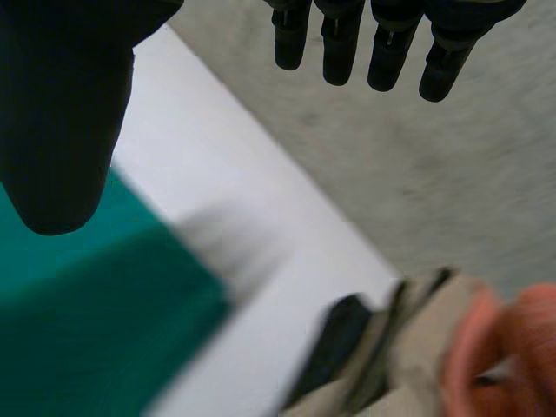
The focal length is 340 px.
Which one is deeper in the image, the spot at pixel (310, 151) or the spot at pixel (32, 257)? spot at pixel (310, 151)
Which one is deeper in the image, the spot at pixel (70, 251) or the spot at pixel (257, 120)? spot at pixel (257, 120)
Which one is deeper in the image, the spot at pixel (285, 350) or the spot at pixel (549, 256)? spot at pixel (549, 256)
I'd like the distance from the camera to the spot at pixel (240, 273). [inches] 11.8
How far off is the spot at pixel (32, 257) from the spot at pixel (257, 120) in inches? 18.6
